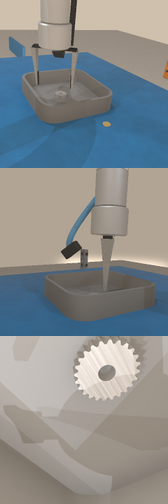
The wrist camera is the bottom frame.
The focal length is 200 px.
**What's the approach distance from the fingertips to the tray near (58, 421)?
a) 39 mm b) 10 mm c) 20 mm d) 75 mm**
a) 39 mm

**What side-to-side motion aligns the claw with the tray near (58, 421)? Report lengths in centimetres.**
left by 1.2 cm

